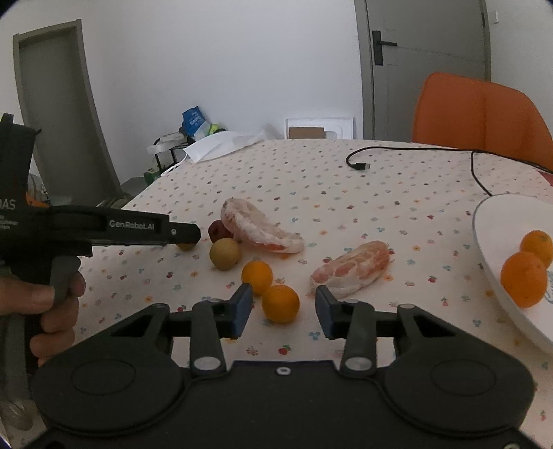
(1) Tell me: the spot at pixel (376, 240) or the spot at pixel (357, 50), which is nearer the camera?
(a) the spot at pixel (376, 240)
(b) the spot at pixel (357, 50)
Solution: a
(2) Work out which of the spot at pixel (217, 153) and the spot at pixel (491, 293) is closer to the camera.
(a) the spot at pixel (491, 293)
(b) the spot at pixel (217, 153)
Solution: a
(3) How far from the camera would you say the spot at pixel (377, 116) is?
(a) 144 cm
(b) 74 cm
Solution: a
